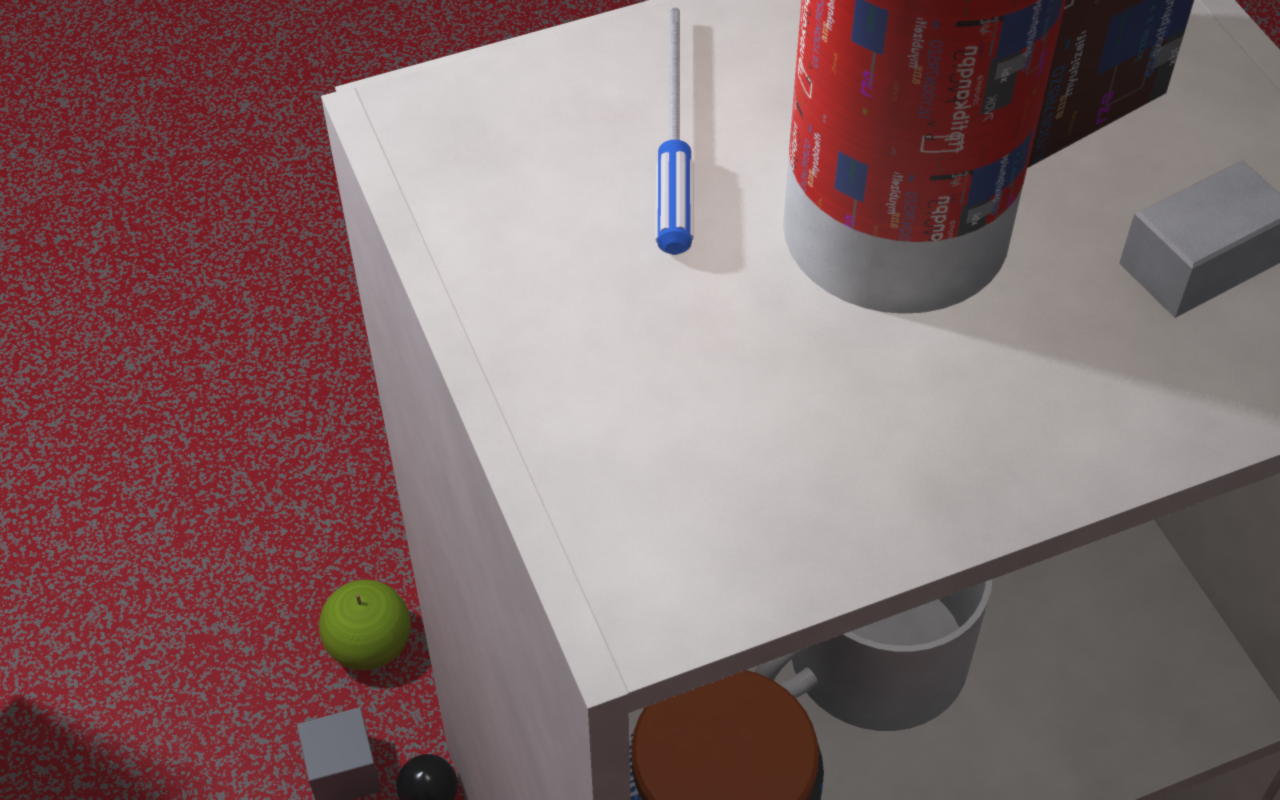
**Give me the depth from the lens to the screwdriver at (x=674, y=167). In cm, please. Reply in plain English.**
It's about 72.0 cm away.

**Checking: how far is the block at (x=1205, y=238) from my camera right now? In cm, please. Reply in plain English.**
67.4 cm, roughly.

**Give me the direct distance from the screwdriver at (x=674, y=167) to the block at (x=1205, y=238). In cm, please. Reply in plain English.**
I get 20.1 cm.

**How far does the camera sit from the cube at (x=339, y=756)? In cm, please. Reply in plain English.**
Estimated at 119.1 cm.

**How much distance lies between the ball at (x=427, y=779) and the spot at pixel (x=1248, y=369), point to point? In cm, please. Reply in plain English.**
It's about 67.3 cm.

